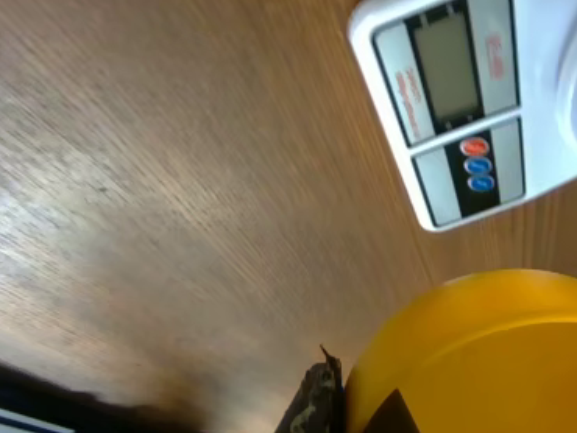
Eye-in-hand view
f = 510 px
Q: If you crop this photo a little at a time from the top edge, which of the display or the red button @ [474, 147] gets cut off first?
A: the display
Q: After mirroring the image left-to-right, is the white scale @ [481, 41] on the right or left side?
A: left
